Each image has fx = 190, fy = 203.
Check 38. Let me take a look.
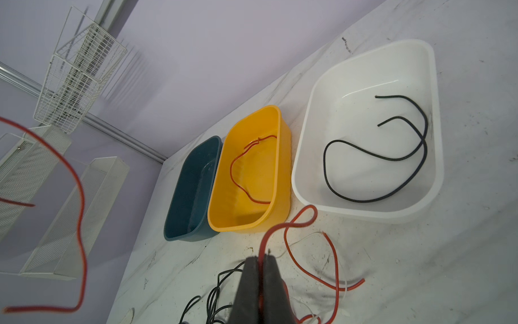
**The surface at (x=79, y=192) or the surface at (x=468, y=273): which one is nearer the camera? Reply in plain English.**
That's the surface at (x=468, y=273).

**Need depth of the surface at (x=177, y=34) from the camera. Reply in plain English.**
Maybe 19.9 inches.

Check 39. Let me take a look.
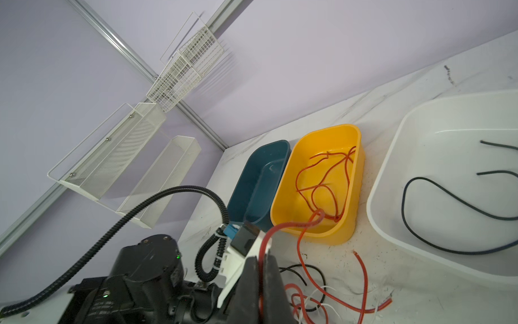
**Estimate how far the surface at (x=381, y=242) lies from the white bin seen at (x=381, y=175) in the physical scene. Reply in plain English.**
It's about 3.9 inches.

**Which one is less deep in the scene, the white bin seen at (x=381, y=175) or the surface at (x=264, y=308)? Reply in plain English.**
the surface at (x=264, y=308)

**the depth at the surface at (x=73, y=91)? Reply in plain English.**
It's roughly 24.5 inches from the lens.

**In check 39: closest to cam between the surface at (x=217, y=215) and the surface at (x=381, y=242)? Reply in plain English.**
The surface at (x=381, y=242).

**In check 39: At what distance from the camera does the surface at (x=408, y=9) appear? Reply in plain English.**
16.1 inches.

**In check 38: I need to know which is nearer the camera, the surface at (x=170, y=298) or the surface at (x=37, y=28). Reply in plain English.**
The surface at (x=170, y=298), it seems.

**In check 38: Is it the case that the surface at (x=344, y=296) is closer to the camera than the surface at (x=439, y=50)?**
yes

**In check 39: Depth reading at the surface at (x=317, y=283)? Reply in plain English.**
Roughly 13.0 inches.

